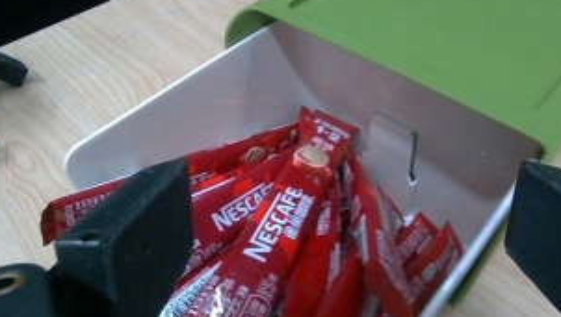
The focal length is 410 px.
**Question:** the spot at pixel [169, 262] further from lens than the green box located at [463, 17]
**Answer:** No.

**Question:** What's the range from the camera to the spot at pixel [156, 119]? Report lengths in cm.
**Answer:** 18.7 cm.

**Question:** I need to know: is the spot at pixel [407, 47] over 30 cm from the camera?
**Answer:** No.

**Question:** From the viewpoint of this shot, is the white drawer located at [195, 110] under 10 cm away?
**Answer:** No.

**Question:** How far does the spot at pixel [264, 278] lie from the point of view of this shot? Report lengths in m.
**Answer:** 0.137 m.

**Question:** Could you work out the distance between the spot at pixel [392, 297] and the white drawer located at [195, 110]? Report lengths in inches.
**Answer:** 4.8 in.

